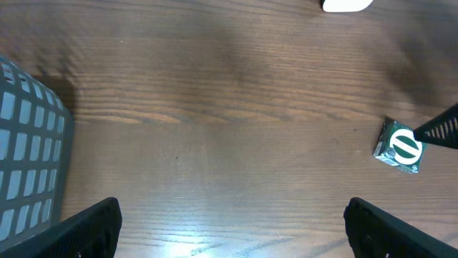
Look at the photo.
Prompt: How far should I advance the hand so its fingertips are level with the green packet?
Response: 24 centimetres.

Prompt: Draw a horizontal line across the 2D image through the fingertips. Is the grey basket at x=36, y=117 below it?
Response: No.

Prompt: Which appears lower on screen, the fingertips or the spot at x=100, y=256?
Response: The spot at x=100, y=256.

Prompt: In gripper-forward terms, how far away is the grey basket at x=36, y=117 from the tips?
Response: 16 centimetres.

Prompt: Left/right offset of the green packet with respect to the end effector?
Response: 27 centimetres to the right.

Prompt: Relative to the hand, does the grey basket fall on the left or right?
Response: Left.

